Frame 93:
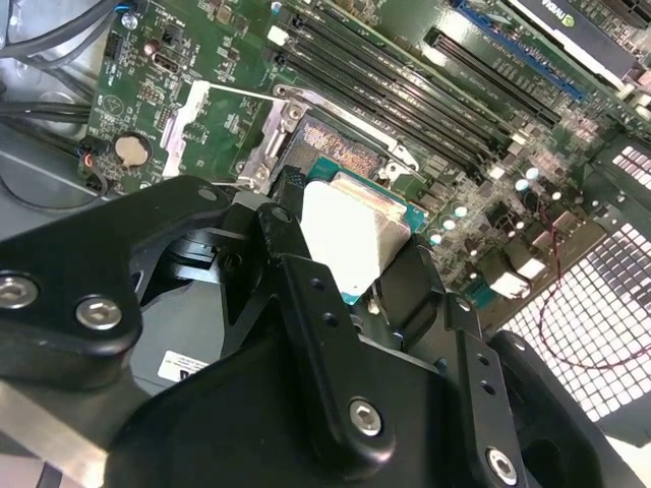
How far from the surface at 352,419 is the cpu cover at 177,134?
7 inches

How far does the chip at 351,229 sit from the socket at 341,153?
5 inches

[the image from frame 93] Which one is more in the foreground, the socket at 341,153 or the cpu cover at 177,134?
the cpu cover

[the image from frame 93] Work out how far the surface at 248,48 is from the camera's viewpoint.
9 inches

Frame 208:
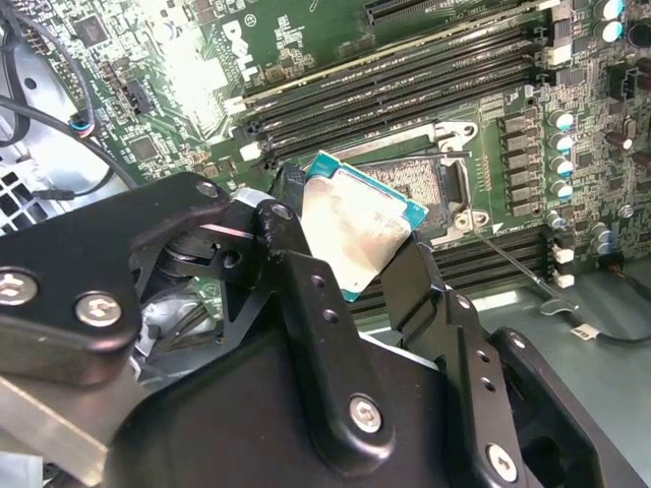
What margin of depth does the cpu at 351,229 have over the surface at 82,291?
3 inches

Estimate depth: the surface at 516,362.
4 inches

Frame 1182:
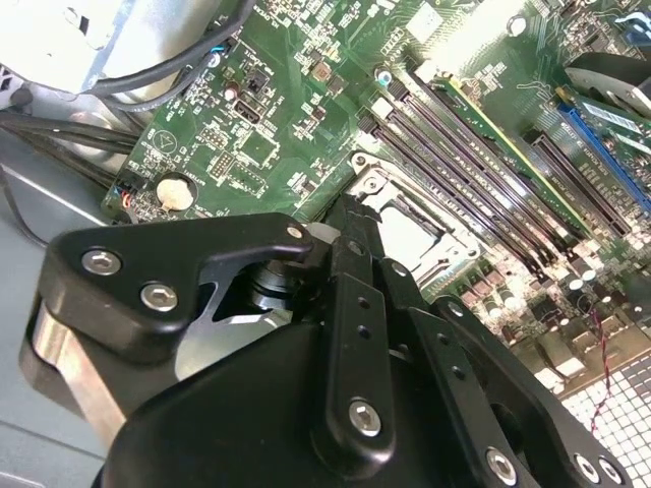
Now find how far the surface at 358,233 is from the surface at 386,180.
3 inches

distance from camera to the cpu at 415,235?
9 inches

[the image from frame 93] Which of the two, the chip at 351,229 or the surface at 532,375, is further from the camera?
the chip at 351,229

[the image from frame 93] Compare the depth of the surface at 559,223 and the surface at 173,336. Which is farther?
the surface at 559,223

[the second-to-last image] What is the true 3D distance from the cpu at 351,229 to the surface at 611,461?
4 inches

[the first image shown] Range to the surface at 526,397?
4 inches

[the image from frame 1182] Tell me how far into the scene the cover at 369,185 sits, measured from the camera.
9 inches

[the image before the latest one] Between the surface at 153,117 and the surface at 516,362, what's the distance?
8 inches

